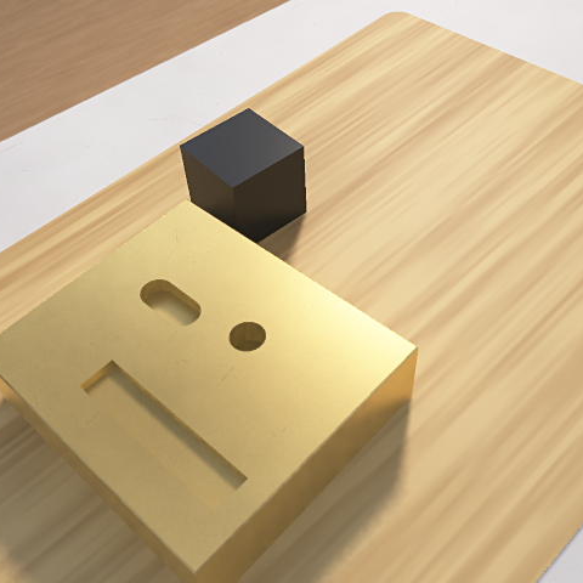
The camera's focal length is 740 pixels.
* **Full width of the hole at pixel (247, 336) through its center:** 11 millimetres
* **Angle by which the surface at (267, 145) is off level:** 0°
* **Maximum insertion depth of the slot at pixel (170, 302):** 6 millimetres
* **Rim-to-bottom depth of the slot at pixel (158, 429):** 3 millimetres
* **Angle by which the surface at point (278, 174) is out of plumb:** 0°
